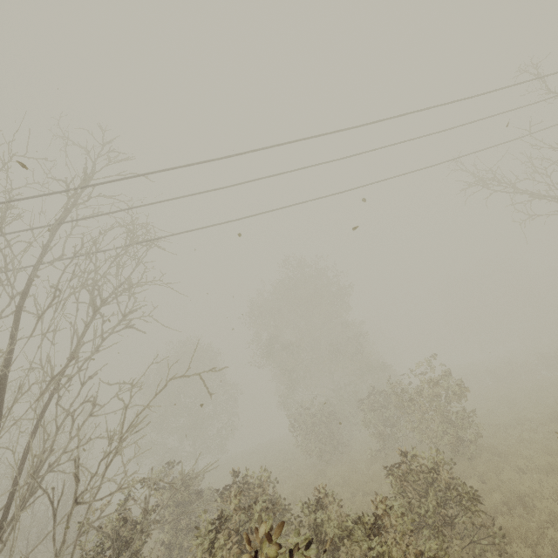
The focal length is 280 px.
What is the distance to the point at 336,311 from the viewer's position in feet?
96.5

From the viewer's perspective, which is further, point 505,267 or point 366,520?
point 505,267

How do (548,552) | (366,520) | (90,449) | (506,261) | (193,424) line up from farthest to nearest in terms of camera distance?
(506,261) > (193,424) > (90,449) > (548,552) > (366,520)

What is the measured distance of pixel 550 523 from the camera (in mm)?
6645

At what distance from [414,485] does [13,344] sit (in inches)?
390

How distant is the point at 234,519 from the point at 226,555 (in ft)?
3.72

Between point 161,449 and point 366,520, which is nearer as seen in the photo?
point 366,520

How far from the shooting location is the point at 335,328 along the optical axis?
2875cm

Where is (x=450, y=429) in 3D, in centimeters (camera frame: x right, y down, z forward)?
(701, 615, 1141)

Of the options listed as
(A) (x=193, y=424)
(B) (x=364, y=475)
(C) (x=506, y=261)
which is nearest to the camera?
(B) (x=364, y=475)

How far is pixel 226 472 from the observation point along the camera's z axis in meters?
28.3

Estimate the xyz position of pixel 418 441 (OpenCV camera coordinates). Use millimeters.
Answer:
(7255, 8483, 14555)

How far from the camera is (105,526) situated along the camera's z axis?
6500mm

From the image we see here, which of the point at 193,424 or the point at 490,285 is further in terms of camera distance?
the point at 490,285

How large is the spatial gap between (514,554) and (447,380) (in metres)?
6.92

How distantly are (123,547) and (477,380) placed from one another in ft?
108

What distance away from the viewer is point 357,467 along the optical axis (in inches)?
618

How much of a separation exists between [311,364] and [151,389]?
57.8ft

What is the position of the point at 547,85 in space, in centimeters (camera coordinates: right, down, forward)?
(934, -673, 972)

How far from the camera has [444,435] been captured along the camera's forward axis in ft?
40.8

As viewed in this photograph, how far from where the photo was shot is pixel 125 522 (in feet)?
20.3

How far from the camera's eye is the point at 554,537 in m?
6.03
